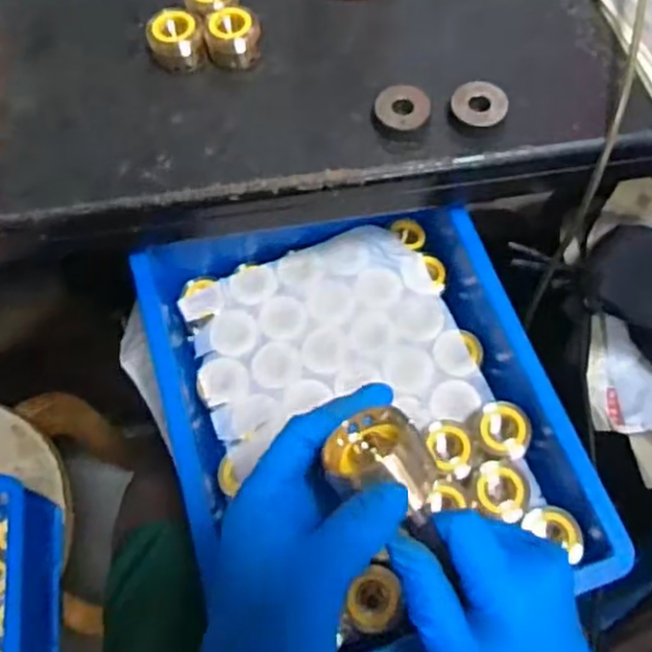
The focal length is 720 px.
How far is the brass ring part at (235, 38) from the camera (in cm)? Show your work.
Edges: (231, 6), (231, 70)
Physical size ≈ 4.9 cm
Apparent size = 70 - 6 = 64 px
Distance from the camera = focal length · physical size / apparent size = 720 · 4.9 / 64 = 55.1 cm
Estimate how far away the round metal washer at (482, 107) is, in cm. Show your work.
Edges: (449, 104), (509, 104)
Physical size ≈ 4.4 cm
Apparent size = 509 - 449 = 60 px
Distance from the camera = focal length · physical size / apparent size = 720 · 4.4 / 60 = 52.8 cm
